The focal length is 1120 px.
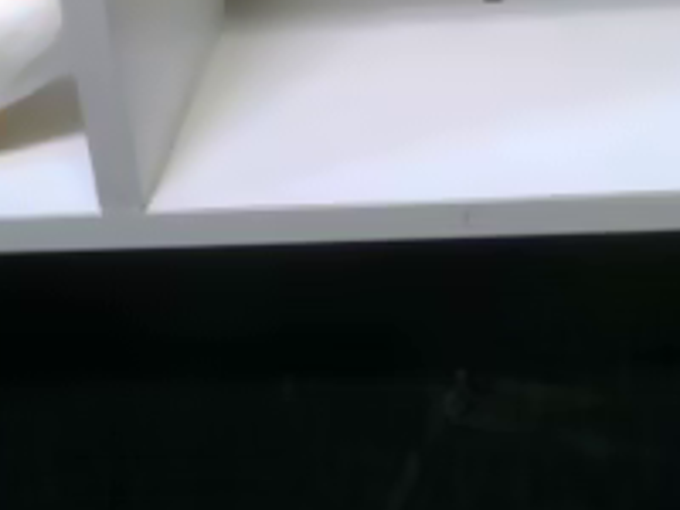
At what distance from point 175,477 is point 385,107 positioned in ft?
0.451

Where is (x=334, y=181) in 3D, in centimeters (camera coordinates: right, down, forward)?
(-0.2, -2.2, 32.6)

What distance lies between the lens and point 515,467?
0.353 meters

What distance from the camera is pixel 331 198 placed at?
316mm

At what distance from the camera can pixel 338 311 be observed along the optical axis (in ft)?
1.398

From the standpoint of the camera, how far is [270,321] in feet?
1.394

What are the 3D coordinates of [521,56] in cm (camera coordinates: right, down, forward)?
(6.3, -7.0, 39.1)

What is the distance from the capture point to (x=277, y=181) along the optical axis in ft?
1.076

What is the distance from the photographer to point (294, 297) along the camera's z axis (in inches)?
16.98

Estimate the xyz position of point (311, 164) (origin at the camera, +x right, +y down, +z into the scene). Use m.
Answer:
(-0.009, -0.027, 0.335)

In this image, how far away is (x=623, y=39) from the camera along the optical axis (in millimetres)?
395

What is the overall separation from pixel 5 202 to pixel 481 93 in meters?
0.156

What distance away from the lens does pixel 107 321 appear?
434mm

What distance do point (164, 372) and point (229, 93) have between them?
0.341ft

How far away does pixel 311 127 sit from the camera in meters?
0.355

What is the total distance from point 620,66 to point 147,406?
0.199 metres

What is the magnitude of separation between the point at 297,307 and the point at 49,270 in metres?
0.104
